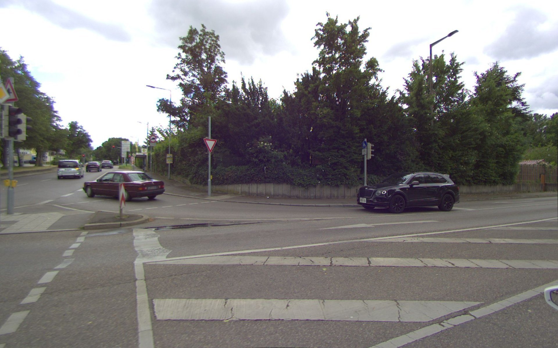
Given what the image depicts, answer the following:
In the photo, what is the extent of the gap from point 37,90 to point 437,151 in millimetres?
36532

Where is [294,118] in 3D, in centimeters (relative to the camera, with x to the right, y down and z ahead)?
(78, -334, 1715)

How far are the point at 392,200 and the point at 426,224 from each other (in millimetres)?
3412

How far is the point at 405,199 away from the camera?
1222cm

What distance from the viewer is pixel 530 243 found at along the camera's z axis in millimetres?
6170

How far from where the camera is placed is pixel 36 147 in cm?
4827

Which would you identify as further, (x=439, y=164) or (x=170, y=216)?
(x=439, y=164)

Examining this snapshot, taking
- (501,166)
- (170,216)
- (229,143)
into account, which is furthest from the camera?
(501,166)

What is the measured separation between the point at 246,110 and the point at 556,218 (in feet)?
46.7

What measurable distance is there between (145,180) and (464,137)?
850 inches

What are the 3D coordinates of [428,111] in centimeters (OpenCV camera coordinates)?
(1007, -424, 1951)

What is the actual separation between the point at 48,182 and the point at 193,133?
10.5 m

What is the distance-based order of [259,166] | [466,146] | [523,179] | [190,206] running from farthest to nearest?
[523,179], [466,146], [259,166], [190,206]

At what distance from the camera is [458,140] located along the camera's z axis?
21.8 m

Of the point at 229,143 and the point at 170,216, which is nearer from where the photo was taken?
the point at 170,216

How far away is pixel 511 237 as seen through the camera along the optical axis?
670 cm

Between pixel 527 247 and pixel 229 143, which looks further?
pixel 229 143

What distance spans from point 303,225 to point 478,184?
2407 centimetres

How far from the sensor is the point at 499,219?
377 inches

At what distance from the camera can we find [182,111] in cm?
2258

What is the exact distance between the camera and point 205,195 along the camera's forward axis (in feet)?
49.4

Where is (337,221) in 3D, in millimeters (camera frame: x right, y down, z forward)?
(1670, 1298, 8484)

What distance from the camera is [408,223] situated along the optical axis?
28.5ft
